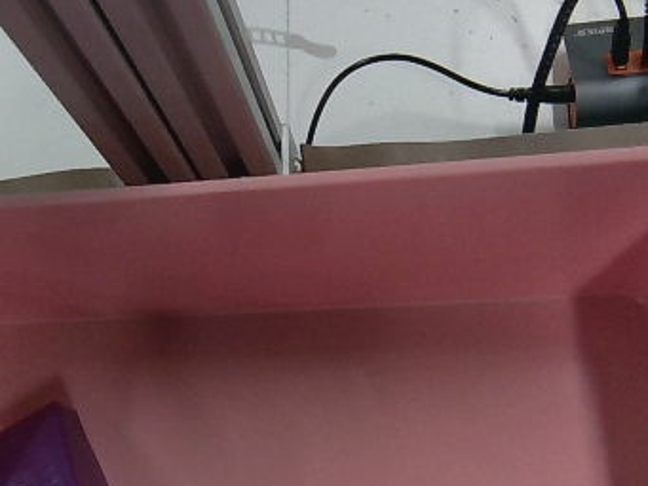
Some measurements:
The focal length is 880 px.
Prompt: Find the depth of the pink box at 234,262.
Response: 31.5 cm

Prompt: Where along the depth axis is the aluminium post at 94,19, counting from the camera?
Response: 24.8 cm

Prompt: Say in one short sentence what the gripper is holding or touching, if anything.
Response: No gripper can be clearly made out in view, and nothing is seen being held.

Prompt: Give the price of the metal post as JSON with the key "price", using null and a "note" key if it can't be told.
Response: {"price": null, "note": "The price can't be told from the photo."}

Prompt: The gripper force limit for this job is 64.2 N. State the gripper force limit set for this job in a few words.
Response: 64.2 N

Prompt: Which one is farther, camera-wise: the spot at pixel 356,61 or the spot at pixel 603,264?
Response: the spot at pixel 356,61

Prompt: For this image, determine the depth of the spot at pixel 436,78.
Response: 51.1 cm

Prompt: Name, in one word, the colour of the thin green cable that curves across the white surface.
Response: Black

